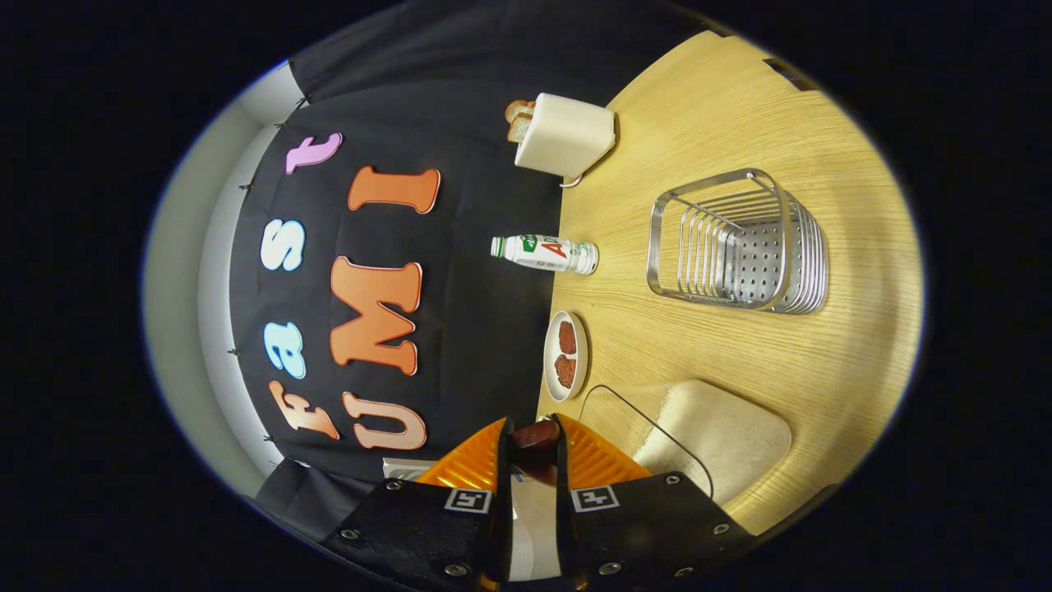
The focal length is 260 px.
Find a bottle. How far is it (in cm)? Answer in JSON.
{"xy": [538, 252], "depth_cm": 41.1}
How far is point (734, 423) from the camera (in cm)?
14.7
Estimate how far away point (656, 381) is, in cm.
27.2
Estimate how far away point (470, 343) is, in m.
0.791
